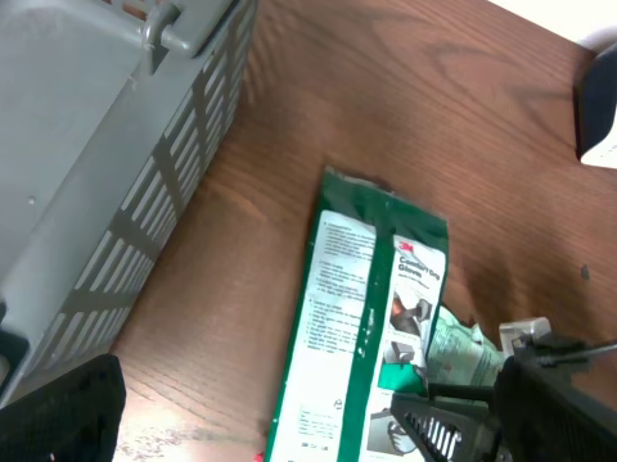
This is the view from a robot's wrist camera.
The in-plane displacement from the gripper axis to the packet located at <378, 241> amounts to 2.6 inches to the right and 4.0 inches down.
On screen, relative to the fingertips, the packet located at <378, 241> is higher.
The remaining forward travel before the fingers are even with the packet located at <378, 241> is 10.3 inches.
